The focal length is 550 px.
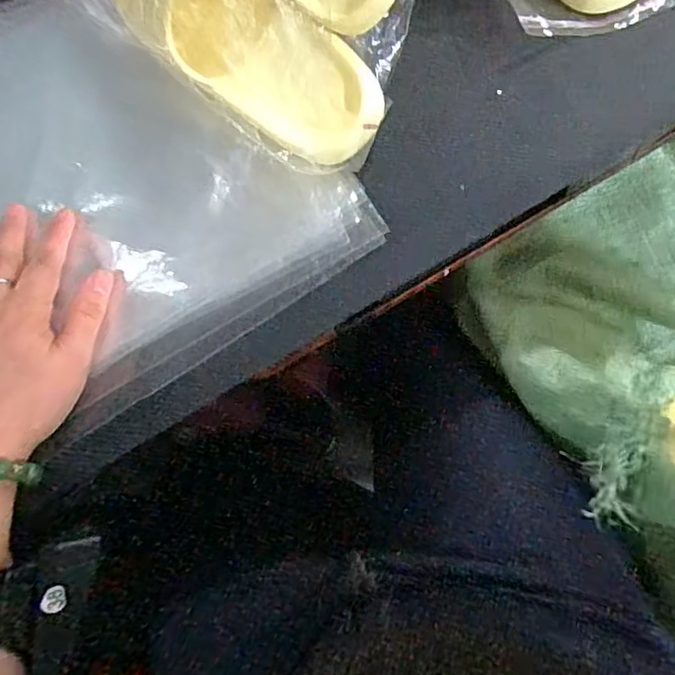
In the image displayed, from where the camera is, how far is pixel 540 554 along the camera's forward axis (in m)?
0.464

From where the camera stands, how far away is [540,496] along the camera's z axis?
0.478m

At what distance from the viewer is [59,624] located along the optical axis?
35.2 centimetres

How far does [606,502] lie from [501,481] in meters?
0.087

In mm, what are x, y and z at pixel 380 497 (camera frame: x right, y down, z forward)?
(38, 123, 469)

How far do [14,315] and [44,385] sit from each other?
50 mm

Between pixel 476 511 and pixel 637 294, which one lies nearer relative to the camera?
pixel 476 511

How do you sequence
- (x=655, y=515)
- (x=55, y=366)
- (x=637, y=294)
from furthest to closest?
(x=637, y=294)
(x=655, y=515)
(x=55, y=366)

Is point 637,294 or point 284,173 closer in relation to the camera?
point 284,173

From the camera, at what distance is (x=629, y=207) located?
0.587m

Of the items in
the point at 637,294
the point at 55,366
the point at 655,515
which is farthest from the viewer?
the point at 637,294

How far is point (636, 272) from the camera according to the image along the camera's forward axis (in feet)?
1.854

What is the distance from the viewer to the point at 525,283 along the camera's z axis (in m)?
0.561

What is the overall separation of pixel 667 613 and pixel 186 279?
43.3 cm

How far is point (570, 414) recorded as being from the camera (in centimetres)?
48.5

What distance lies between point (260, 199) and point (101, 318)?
125mm

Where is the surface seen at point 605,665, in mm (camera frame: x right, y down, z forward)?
(203, 239, 432)

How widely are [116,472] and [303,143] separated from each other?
232 mm

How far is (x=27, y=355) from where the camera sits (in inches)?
13.66

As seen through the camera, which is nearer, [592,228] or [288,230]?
[288,230]

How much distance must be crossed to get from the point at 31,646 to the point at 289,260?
0.245 metres

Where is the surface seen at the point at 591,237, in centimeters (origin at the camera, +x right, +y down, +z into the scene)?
(28.7, -11.3, 57.4)

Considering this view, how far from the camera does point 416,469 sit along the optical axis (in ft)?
1.582
